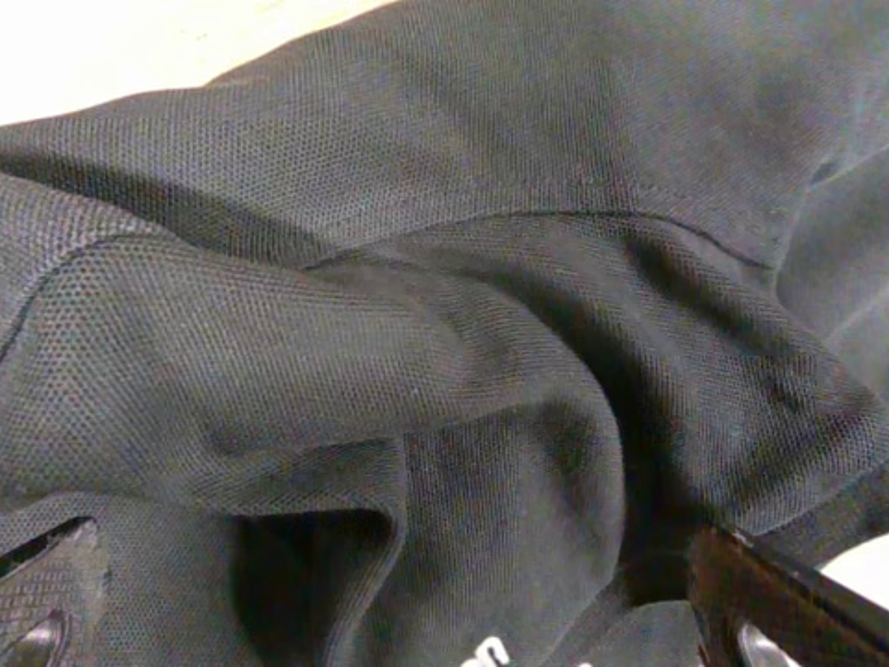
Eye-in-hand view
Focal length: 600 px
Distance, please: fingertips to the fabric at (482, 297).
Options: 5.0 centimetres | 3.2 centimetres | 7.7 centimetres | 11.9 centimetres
5.0 centimetres
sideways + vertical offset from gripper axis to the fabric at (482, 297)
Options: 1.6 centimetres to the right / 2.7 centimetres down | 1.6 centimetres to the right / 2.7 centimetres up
1.6 centimetres to the right / 2.7 centimetres up
